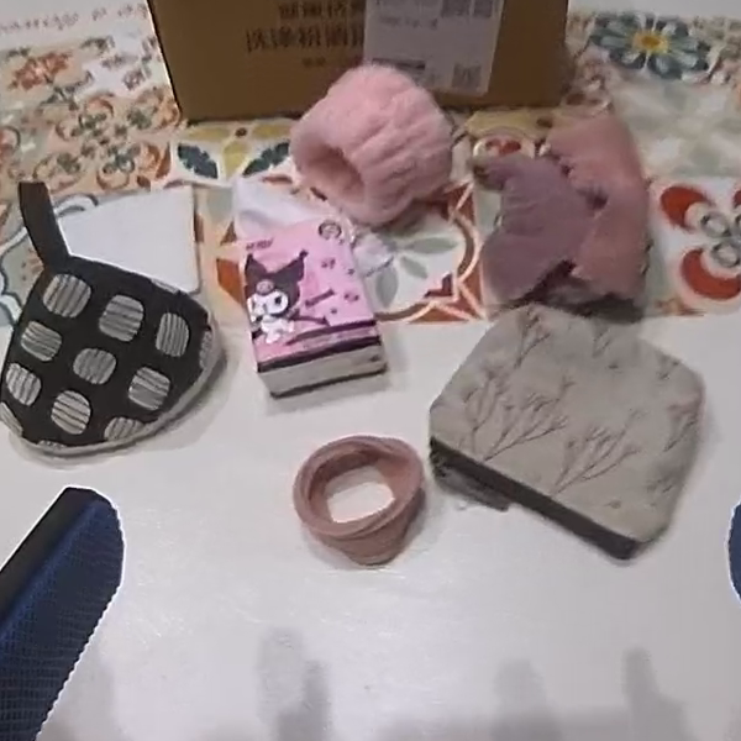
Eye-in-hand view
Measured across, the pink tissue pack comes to 4.9 cm.
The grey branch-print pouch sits 28.9 cm from the camera.
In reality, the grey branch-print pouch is 10.0 cm wide.
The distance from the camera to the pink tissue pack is 30.5 cm.
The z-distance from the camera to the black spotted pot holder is 28.1 cm.
